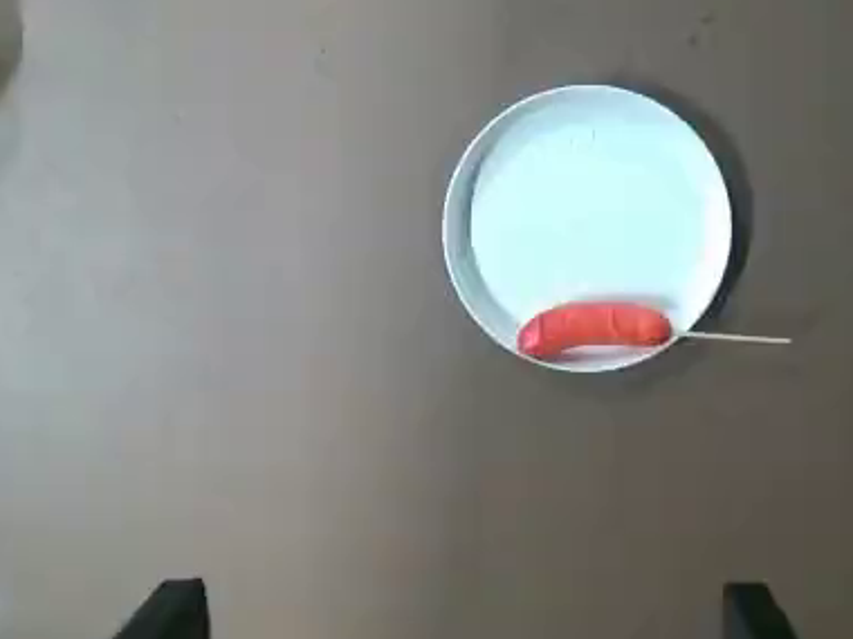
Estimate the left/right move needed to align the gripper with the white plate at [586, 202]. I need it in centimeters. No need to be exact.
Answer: right: 5
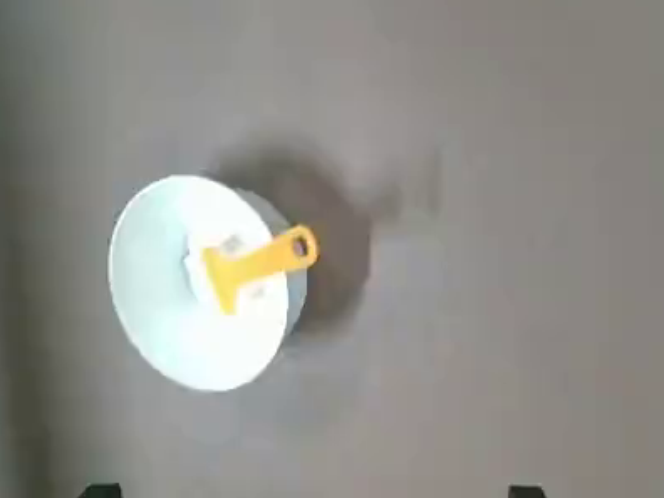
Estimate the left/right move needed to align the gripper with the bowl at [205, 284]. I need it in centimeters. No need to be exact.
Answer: left: 8
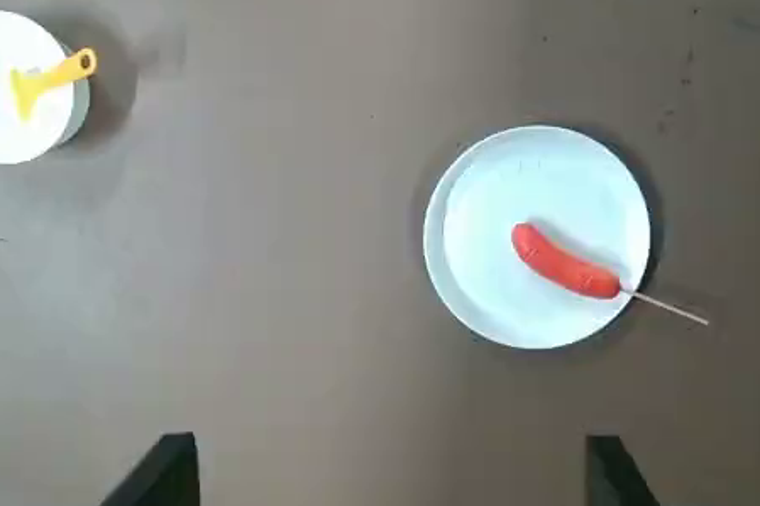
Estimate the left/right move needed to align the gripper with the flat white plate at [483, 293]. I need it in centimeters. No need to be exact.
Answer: right: 5
